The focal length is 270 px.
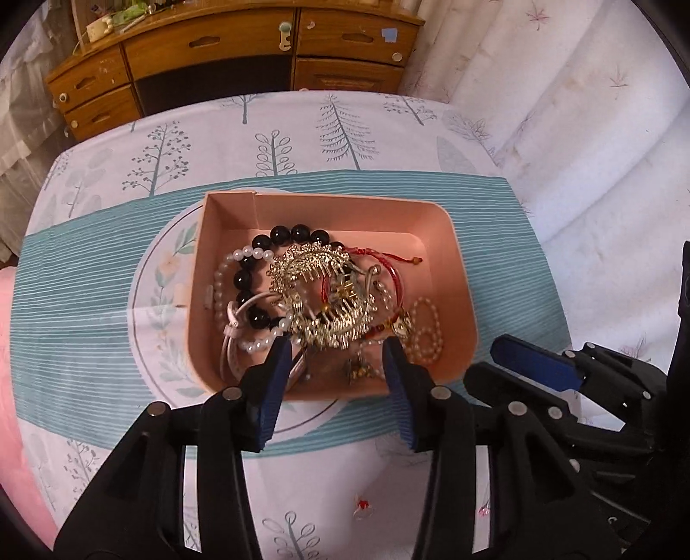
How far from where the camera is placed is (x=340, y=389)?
0.165m

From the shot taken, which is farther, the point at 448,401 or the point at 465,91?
the point at 465,91

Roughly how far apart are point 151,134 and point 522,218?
1.554 ft

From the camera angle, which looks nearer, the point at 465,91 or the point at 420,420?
the point at 420,420

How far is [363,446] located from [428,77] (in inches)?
31.76

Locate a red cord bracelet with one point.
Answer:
(388, 259)

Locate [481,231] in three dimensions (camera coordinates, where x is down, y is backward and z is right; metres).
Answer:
(-0.043, -0.248, 0.149)

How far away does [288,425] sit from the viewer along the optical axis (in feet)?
0.513

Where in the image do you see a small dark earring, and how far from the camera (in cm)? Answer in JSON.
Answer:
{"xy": [358, 366], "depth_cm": 17.2}

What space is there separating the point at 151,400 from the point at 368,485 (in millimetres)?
171

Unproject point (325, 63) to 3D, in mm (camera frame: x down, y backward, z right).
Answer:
(-602, -592, -37)

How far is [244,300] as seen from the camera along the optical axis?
6.72 inches

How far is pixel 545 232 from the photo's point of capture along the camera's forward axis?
0.351 meters

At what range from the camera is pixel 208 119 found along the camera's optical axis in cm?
25.3

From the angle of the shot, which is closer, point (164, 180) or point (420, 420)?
point (420, 420)

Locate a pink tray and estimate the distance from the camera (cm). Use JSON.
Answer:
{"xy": [457, 276], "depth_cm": 17.6}

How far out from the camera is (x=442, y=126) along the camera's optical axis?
31.5 cm

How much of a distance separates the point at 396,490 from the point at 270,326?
0.514 ft

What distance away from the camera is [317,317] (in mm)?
158

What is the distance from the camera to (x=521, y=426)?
0.174 ft

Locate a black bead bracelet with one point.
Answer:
(298, 235)

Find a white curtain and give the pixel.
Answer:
(561, 108)
